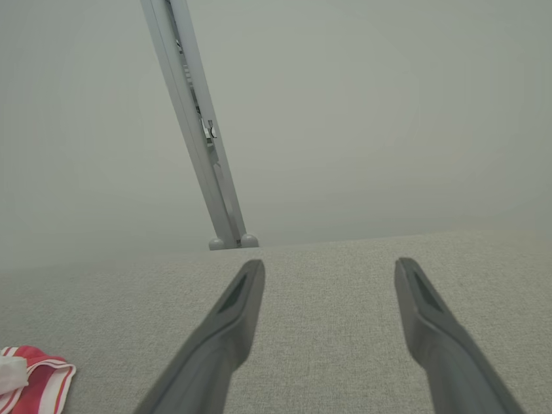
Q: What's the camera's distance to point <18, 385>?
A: About 26.6 centimeters
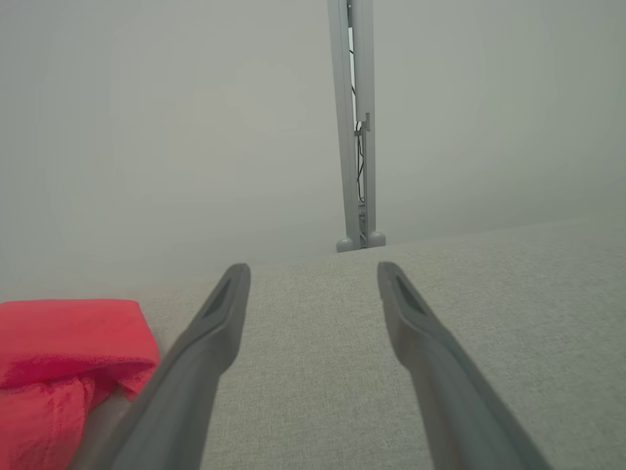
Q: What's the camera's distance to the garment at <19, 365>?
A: About 20.2 centimeters
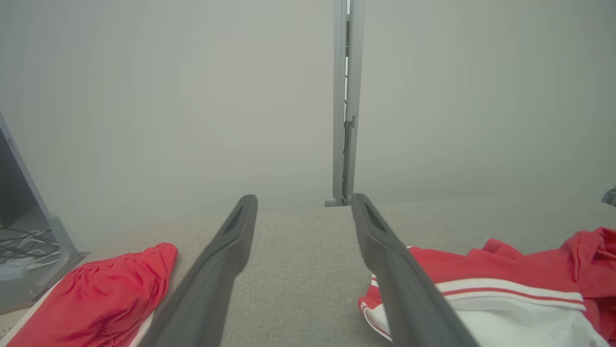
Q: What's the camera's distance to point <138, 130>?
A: About 66.7 centimeters
